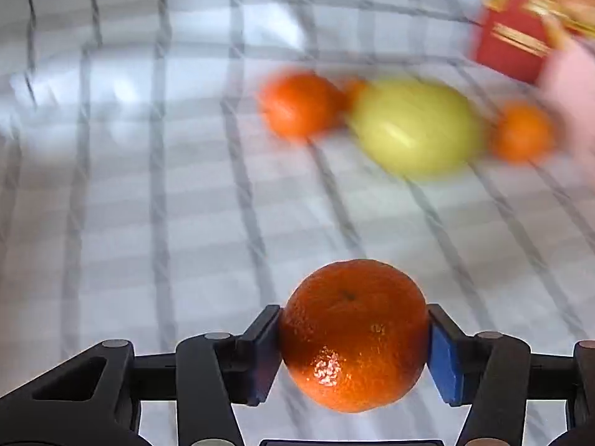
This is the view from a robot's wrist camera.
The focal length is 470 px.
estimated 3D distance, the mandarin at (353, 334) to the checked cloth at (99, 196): 18.1 centimetres
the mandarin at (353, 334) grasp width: 4.2 centimetres
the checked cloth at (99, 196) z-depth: 23.2 centimetres
